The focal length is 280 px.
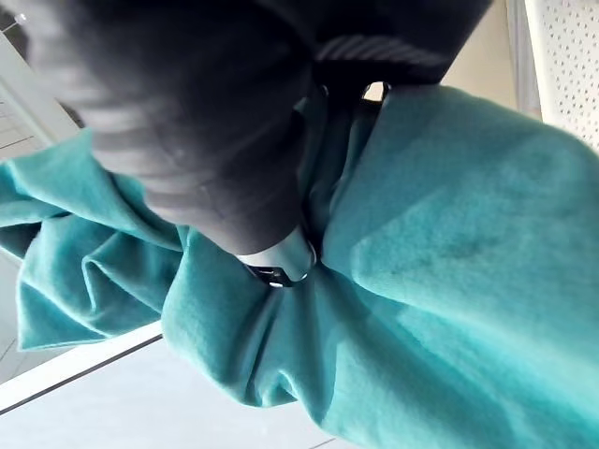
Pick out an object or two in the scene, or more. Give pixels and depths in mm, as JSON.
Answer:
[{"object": "teal cloth", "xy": [440, 282], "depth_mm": 79}]

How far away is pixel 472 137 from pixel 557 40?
1.320ft

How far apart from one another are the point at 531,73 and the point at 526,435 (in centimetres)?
42.1

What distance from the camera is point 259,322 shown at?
10.1cm

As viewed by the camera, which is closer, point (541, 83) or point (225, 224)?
point (225, 224)

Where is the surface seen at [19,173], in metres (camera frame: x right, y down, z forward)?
(-0.088, -0.020, 0.091)

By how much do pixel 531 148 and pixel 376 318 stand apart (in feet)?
0.20

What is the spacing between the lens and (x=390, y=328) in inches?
3.58

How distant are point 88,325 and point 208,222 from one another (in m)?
0.07

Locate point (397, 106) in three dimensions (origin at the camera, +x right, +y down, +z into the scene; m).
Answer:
(0.029, -0.035, 0.078)

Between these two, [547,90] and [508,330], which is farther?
[547,90]

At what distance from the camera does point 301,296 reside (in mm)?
98

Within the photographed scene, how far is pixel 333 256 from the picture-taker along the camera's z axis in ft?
0.30

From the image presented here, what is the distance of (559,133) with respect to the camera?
0.07 metres

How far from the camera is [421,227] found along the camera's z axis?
8.0 cm

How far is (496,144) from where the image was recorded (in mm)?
71

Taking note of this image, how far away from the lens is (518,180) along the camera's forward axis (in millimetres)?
71
